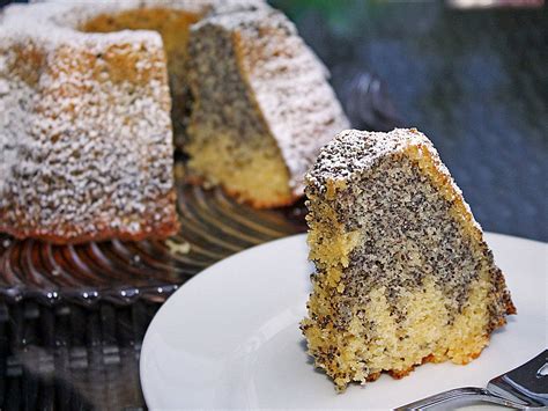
The bundt cake located at <395, 261> is at a depth of 504 mm.
Edge to edge, the bundt cake located at <395, 261> spans 90 mm.
